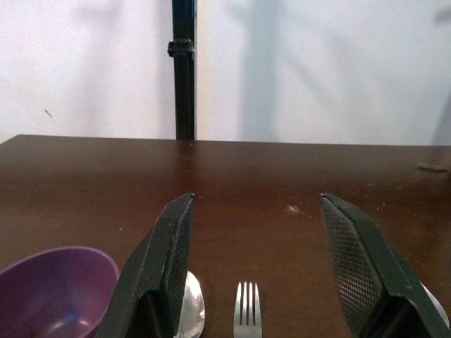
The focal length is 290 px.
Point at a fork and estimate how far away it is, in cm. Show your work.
Location: (247, 310)
Edge pixels: (235, 309), (261, 309)
Size in the image = 261 − 235 = 26 px
Physical size ≈ 2.3 cm
Depth = focal length × physical size ÷ size in the image = 290 × 2.3 ÷ 26 = 25.7 cm
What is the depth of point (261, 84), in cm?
84.1
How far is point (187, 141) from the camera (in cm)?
63.3
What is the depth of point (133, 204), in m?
0.40
